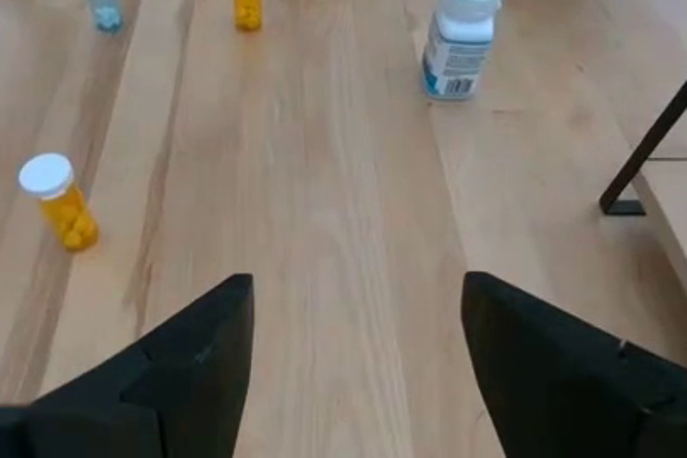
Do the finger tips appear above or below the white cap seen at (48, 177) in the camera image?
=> below
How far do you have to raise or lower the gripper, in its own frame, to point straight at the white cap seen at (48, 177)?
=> 3.3 centimeters down
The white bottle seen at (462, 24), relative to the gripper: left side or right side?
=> right
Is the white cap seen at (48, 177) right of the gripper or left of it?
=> left
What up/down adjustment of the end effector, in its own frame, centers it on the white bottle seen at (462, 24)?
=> 3.6 centimeters up
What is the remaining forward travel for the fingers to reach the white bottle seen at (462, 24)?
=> 29.3 centimeters
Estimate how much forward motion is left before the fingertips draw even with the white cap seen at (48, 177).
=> 17.3 centimeters
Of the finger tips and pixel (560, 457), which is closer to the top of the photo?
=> the finger tips
